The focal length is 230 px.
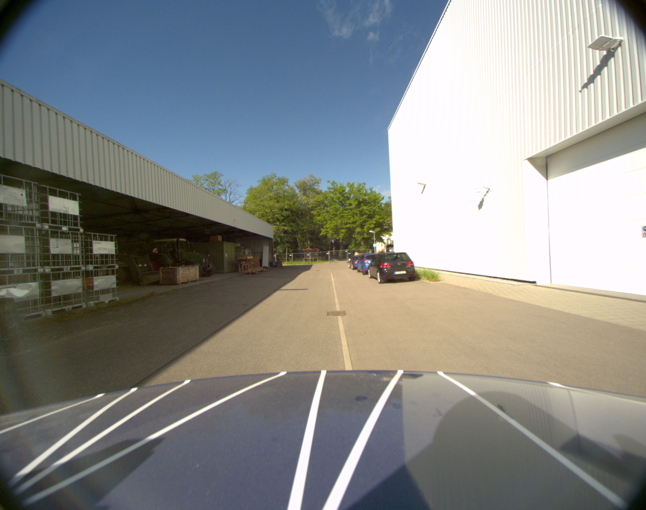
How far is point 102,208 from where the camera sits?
1434cm

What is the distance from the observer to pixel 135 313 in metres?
6.91

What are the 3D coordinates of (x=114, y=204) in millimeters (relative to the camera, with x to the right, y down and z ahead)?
(-12908, -3257, 13964)

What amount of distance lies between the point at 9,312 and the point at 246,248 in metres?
24.1

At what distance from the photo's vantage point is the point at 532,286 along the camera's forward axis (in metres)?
7.85

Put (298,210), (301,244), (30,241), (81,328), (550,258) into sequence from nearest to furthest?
(81,328)
(30,241)
(550,258)
(301,244)
(298,210)

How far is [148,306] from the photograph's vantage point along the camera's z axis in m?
7.92

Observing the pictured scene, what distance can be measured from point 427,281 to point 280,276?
35.9ft

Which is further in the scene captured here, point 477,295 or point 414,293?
point 414,293

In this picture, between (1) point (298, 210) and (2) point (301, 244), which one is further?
(1) point (298, 210)

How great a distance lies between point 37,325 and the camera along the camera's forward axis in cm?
568

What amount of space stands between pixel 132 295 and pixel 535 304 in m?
14.7

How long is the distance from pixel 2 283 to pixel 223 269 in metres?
13.9

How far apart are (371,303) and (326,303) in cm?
162

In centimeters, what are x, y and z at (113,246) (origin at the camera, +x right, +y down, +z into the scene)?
(-723, -37, 778)

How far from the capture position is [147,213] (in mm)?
15629

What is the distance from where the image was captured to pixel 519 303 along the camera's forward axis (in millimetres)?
6221

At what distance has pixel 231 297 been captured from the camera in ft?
29.8

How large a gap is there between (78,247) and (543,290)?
15.7 metres

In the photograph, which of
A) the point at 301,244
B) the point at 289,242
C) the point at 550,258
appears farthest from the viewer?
the point at 301,244

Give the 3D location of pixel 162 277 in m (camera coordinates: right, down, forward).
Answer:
(-8.70, 1.08, 12.20)

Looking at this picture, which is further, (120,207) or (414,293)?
(120,207)

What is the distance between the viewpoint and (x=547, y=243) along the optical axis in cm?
775
